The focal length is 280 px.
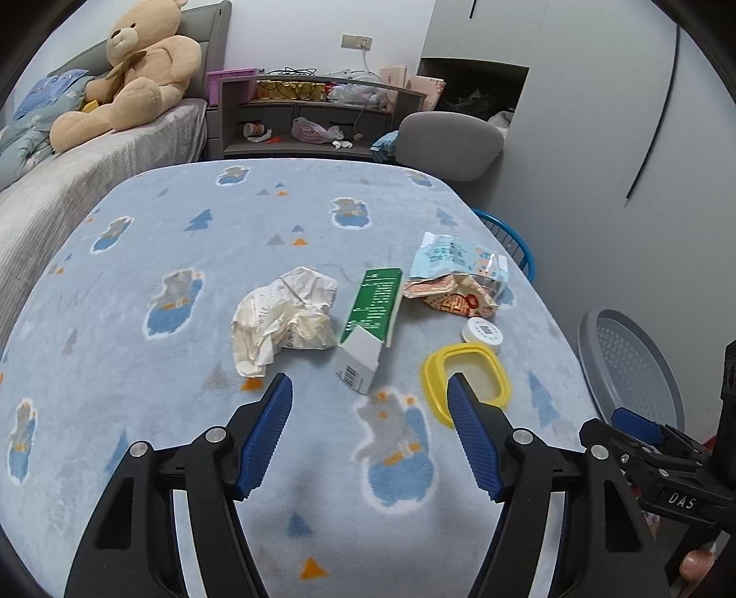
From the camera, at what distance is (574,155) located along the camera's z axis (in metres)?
0.50

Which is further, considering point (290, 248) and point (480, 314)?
point (290, 248)

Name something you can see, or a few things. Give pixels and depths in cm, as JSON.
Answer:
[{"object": "white round lid", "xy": [483, 332], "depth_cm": 23.5}, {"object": "yellow dish", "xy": [487, 376], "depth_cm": 21.4}, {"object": "blue blanket", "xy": [184, 258], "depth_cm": 24.9}]

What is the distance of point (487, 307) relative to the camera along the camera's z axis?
24.7 cm

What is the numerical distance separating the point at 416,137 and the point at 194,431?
82.7cm

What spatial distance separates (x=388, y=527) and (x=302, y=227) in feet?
1.01

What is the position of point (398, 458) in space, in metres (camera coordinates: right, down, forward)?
(0.019, 0.094, 0.166)

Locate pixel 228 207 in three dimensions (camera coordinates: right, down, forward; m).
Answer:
(-0.188, -0.143, 0.326)

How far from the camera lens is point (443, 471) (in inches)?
6.43

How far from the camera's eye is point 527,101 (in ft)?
1.96

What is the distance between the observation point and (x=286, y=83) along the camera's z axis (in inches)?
41.55

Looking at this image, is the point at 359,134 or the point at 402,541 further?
the point at 359,134

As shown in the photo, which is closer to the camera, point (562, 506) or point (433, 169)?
point (562, 506)

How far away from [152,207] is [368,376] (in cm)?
39.8

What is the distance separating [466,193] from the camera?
100.6 cm

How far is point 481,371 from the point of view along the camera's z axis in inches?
8.59

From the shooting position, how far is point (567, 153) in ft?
1.71

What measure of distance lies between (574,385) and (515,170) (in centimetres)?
76.8
